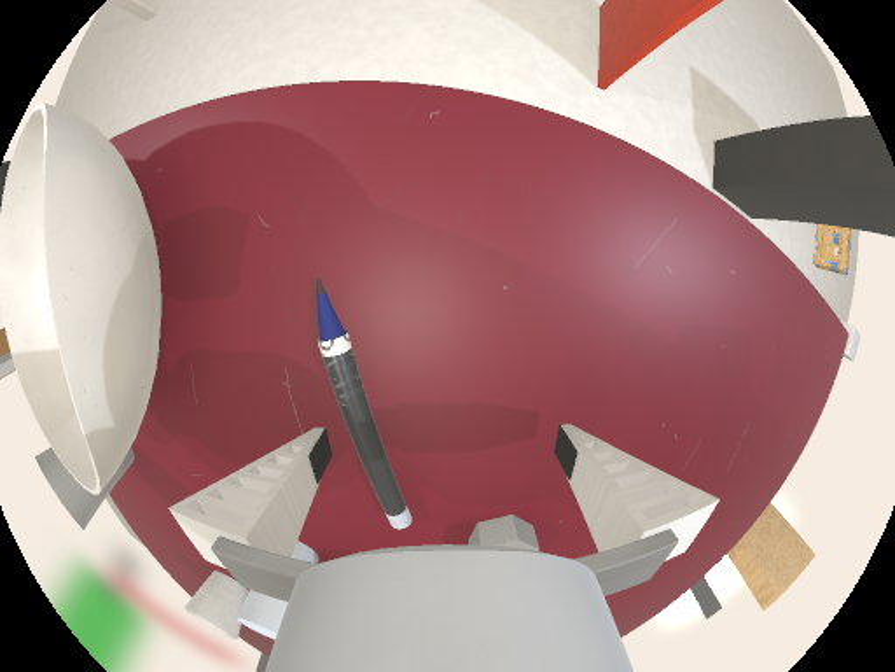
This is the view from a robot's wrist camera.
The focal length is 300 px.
In the direction the gripper is pointing, how far off is the cup at [231, 592]? Answer in a sentence. -> That'd be 0.9 centimetres.
In gripper-forward terms, how far away is the spot at [208, 401] from the tips? Answer in a sentence. -> I'd say 1.6 centimetres.
Where does the marker at [357, 410] sit relative to the end effector, in its frame, along all three axes? Tell me briefly. -> Estimate: 3.6 centimetres left, 1.7 centimetres up and 0.1 centimetres forward.
Is the target, the cup at [231, 592], left or right of where the fingers are? Tell me briefly. -> Going by the photo, left.
how far to the nut at [506, 532] from gripper tips in each direction
Tell me briefly. -> 3.6 centimetres right, 7.1 centimetres down and 0.3 centimetres forward.
Distance of the spot at [682, 289] from the gripper fingertips? Answer in a sentence. -> The gap is 14.1 centimetres.
Looking at the image, is the spot at [385, 336] situated on the gripper's left or right? Tell me briefly. -> Left, as far as I can tell.
Which way must you shift to be aligned with the spot at [208, 401]: left or right? Tell me briefly. -> Left, no doubt.
